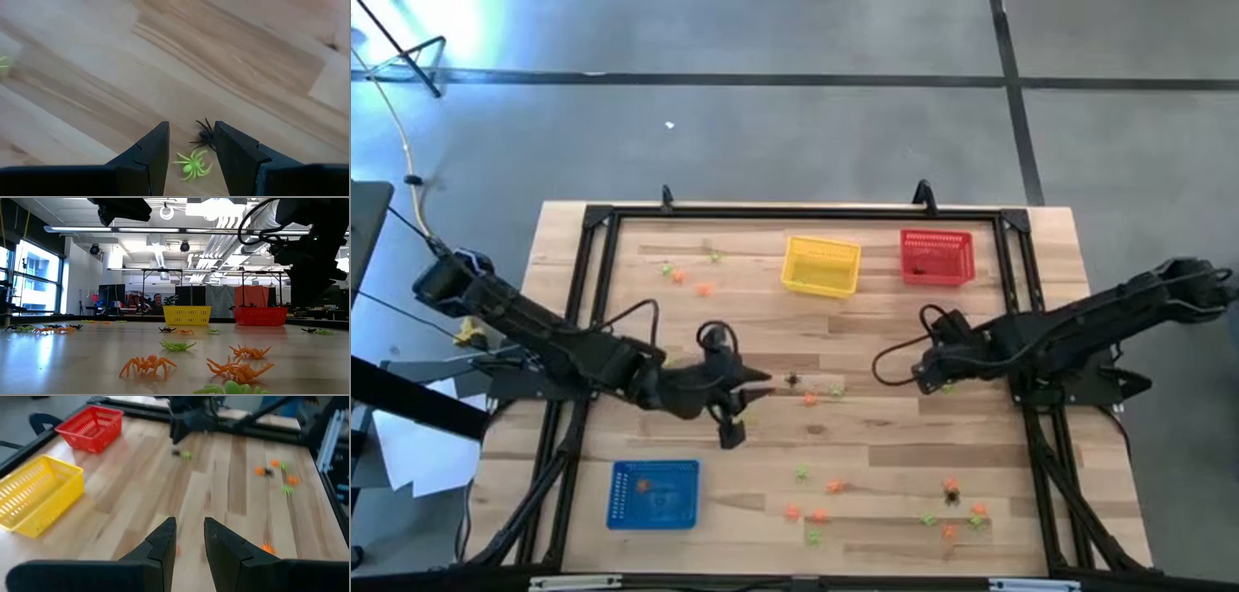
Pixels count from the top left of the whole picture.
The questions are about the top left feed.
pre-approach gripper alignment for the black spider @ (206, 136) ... 1.5 cm to the right and 3.3 cm down
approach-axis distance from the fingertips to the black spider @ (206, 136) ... 4.3 cm
